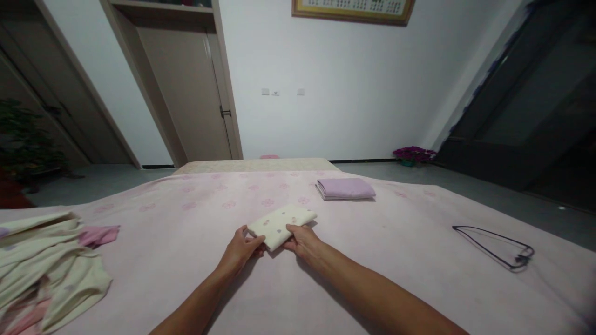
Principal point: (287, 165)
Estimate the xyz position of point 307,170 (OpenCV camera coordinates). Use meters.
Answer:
(0.122, 0.040, 0.906)

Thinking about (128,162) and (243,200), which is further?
(128,162)

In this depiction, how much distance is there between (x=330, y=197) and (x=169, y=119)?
2.280 meters

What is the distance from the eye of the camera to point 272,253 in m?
0.374

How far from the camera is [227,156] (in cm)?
219.3

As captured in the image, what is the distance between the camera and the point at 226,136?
203.5 cm

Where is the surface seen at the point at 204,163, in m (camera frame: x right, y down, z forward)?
(-0.594, -0.018, 1.030)

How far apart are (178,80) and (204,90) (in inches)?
10.18

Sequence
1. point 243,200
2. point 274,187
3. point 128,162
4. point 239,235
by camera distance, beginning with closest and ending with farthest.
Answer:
point 239,235
point 243,200
point 274,187
point 128,162

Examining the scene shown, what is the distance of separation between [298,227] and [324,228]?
13.4 centimetres

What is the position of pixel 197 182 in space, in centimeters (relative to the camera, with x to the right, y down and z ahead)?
(-46.4, 11.7, 74.5)

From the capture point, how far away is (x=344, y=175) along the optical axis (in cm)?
85.5

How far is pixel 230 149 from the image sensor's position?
2.143 metres

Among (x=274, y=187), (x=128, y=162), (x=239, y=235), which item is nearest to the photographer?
(x=239, y=235)

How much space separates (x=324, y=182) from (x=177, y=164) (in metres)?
2.227

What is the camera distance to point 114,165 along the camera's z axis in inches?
73.99

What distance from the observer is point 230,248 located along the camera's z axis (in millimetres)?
329

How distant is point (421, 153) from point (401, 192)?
6.959 ft

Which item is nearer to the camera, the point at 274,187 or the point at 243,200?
the point at 243,200

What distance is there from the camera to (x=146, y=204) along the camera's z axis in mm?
578

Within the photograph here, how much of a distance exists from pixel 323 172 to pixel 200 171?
75.6 cm

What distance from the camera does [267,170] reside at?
0.881 meters
